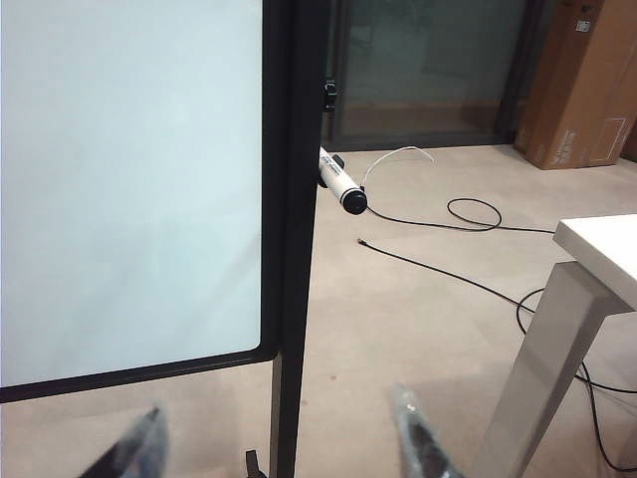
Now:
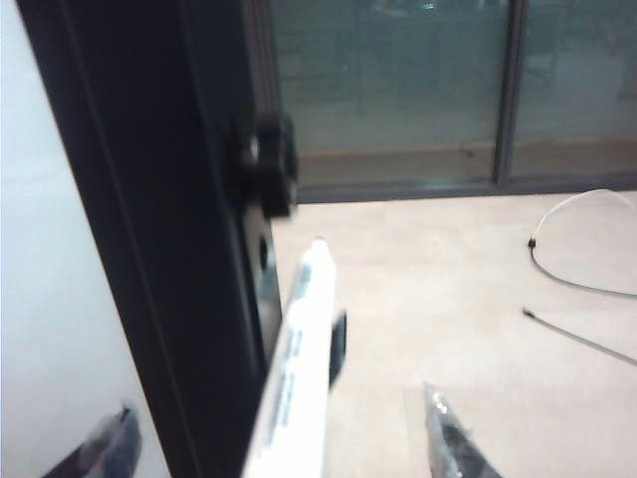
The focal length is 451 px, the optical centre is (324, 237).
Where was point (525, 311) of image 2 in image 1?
[359, 241]
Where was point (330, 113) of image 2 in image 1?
hidden
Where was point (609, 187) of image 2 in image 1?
[416, 145]
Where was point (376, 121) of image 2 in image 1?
hidden
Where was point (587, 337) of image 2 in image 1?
[403, 255]
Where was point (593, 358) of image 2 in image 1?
[408, 270]
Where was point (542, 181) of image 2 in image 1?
[367, 139]
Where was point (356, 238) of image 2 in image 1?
hidden
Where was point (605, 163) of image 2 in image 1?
[412, 124]
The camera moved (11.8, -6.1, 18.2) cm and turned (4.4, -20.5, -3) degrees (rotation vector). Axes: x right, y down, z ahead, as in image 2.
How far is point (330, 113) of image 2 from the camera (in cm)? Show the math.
In image 1: hidden, so can't triangulate
Estimated depth ≈ 200.6 cm
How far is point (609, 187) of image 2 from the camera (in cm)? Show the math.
In image 1: (416, 145)
Lens distortion: small
With the camera's turn undone = (416, 145) rotated by (-4.4, 20.5, 3) degrees = (608, 180)
Parallax in y = 180 − 187 = -7 px, too small to triangulate
Estimated depth ≈ 209.9 cm
